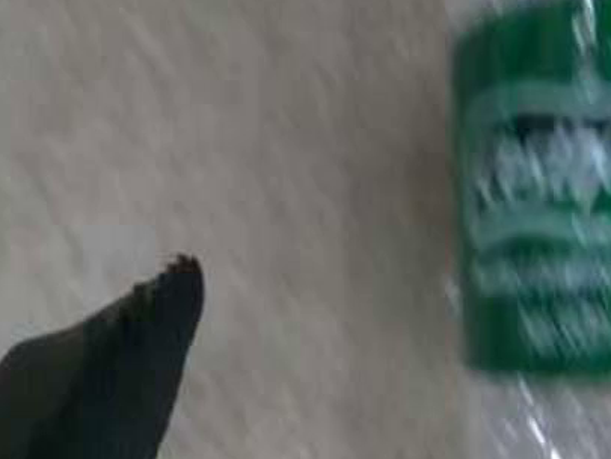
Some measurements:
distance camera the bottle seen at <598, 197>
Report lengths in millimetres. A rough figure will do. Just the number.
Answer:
127
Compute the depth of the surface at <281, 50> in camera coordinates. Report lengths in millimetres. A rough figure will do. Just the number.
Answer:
195
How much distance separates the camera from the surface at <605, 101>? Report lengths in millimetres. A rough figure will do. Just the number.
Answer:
125
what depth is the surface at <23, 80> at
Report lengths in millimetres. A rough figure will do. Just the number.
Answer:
212
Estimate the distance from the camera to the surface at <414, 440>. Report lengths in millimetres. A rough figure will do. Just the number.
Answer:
190
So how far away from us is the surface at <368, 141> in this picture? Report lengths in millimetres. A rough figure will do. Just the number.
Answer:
190
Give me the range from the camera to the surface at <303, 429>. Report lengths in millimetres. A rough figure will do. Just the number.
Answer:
197
